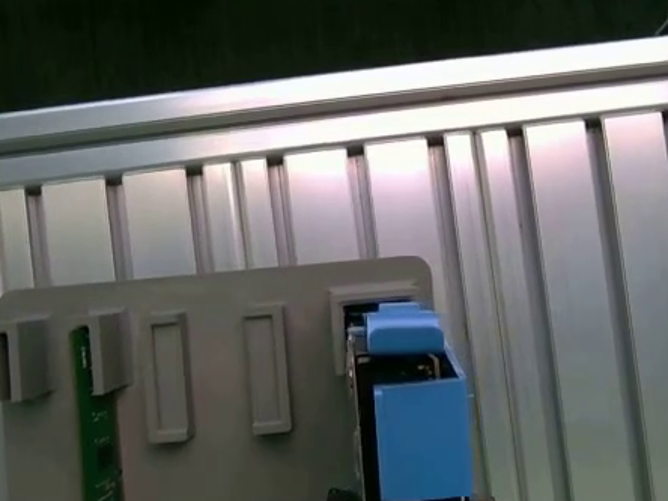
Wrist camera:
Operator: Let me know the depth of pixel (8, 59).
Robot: 1.15m.
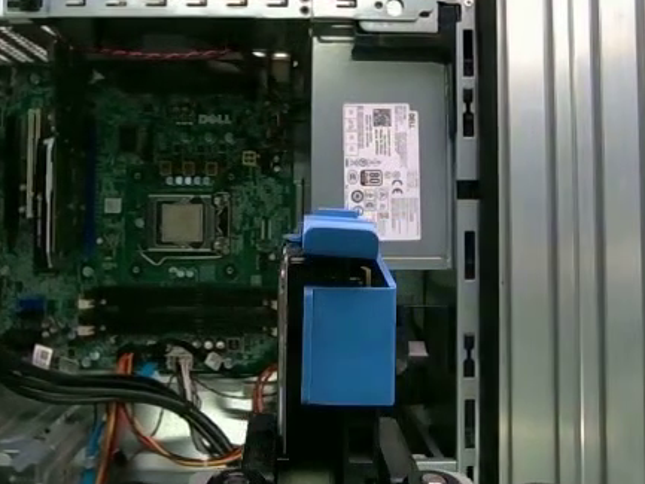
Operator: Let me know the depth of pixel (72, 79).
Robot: 0.41m.
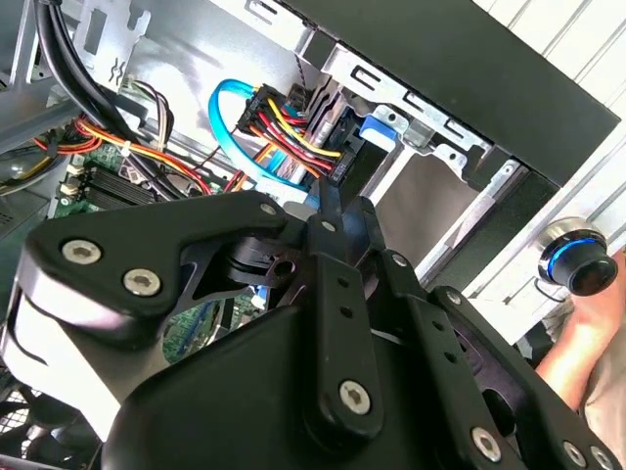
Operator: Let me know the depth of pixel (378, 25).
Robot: 0.14m.
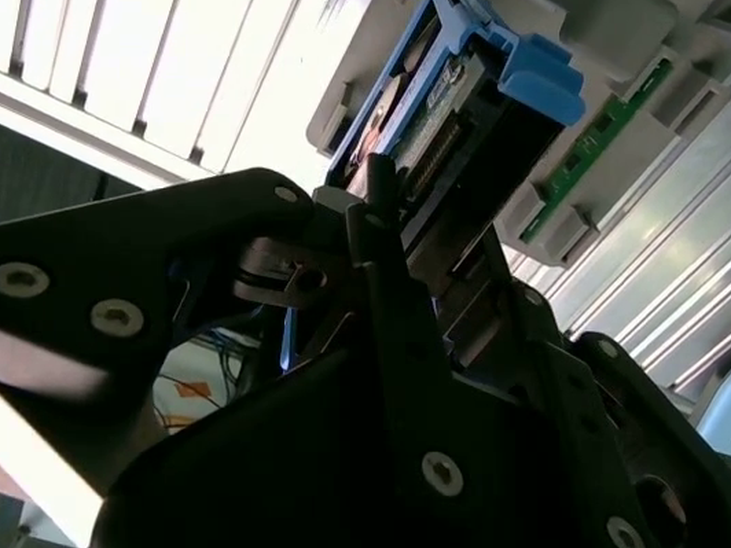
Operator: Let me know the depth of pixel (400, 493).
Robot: 0.06m.
